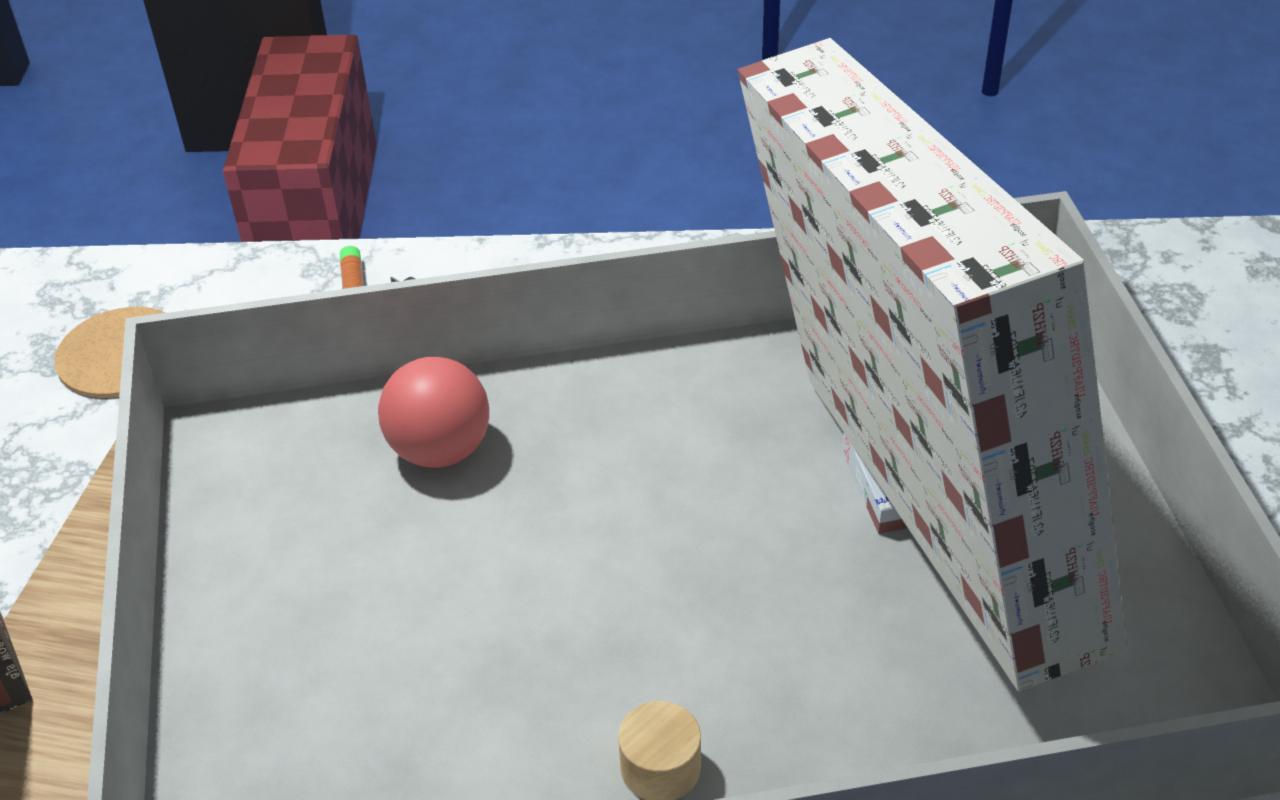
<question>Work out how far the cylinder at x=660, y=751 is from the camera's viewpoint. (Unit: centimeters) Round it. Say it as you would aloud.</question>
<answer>Seventy-eight centimetres.</answer>
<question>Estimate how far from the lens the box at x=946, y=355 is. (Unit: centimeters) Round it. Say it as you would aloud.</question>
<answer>Sixty-six centimetres.</answer>
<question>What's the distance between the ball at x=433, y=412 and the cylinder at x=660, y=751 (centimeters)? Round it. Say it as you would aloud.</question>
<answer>Twenty-five centimetres.</answer>
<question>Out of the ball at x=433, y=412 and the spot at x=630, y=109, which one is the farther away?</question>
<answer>The spot at x=630, y=109.</answer>
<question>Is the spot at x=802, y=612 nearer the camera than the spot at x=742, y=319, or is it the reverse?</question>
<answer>The spot at x=802, y=612.</answer>
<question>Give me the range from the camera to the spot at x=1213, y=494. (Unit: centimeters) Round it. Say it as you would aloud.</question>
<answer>Eighty-seven centimetres.</answer>
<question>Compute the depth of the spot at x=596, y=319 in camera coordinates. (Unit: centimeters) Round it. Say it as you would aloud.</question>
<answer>One hundred two centimetres.</answer>
